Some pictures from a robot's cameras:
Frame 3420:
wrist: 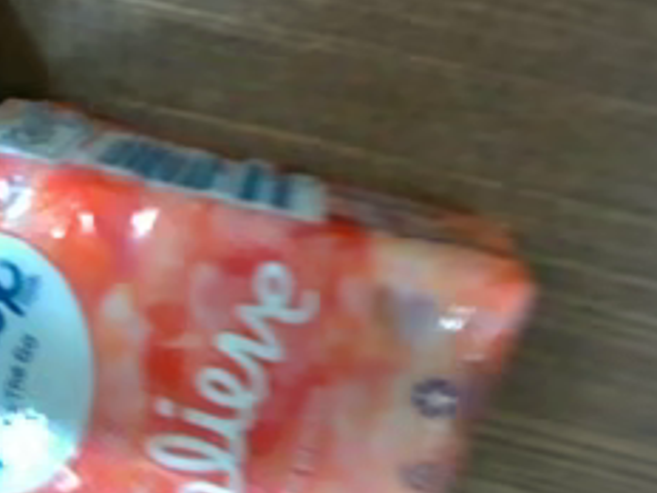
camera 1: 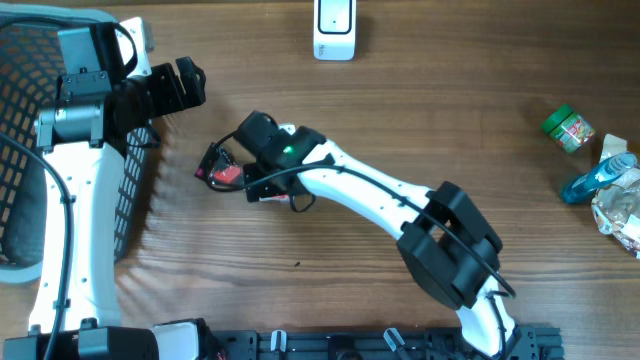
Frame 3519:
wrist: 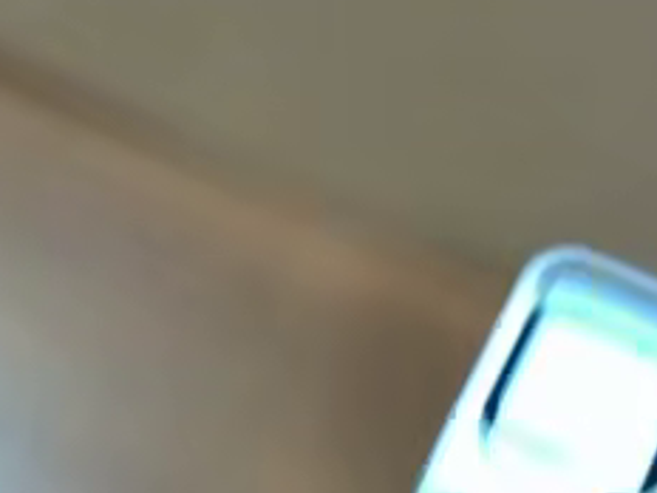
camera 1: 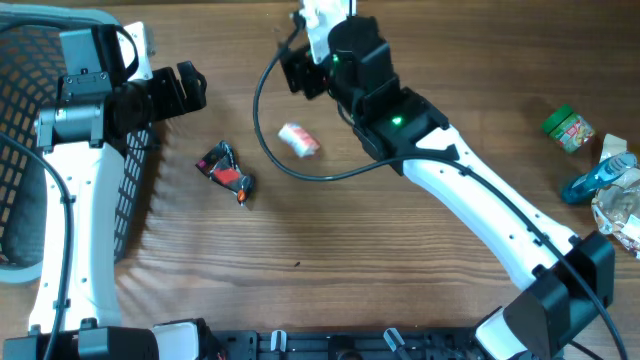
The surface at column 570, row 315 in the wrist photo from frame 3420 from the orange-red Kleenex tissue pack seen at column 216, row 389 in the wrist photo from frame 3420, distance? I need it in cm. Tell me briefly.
About 5.7 cm.
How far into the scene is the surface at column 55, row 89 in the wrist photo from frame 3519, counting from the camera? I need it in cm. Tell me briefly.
58.7 cm, roughly.
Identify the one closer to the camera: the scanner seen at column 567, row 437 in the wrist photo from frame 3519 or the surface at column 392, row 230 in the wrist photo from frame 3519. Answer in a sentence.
The scanner seen at column 567, row 437 in the wrist photo from frame 3519 is nearer.
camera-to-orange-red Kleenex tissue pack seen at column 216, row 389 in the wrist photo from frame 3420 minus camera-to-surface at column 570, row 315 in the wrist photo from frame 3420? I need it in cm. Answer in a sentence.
Depth difference is -2.9 cm.
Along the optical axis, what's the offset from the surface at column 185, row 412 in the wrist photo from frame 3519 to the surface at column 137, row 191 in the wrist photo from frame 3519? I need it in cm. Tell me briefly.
Close to 9.5 cm.
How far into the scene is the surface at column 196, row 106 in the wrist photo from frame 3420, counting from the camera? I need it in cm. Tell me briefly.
Approximately 13.4 cm.
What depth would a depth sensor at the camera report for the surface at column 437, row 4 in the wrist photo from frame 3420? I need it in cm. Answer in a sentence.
That's 12.9 cm.
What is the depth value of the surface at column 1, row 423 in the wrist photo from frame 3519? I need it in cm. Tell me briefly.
Somewhere near 43.9 cm.
